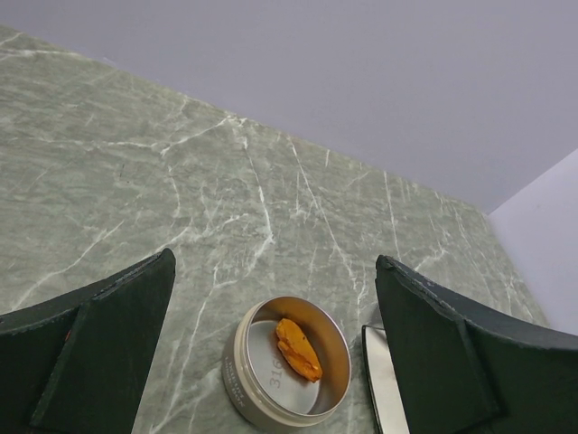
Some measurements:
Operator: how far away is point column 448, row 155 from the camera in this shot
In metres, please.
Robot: 0.761 m.
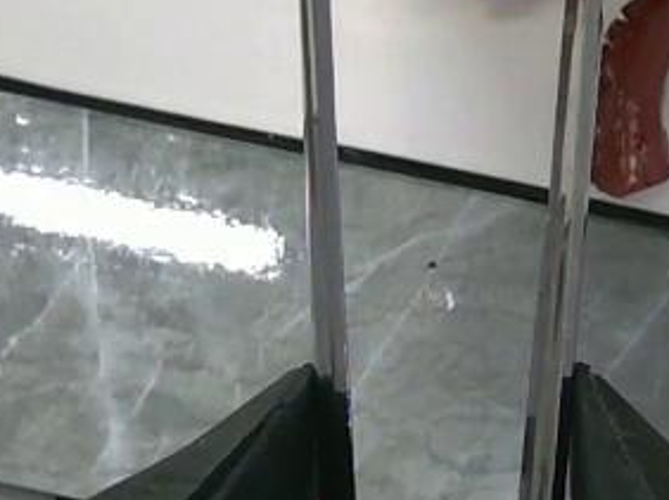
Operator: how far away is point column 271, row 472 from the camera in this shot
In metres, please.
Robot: 0.117 m.
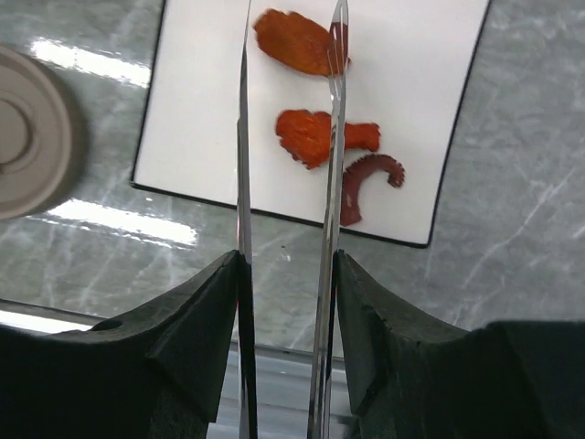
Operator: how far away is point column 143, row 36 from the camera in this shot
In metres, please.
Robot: 0.246 m.
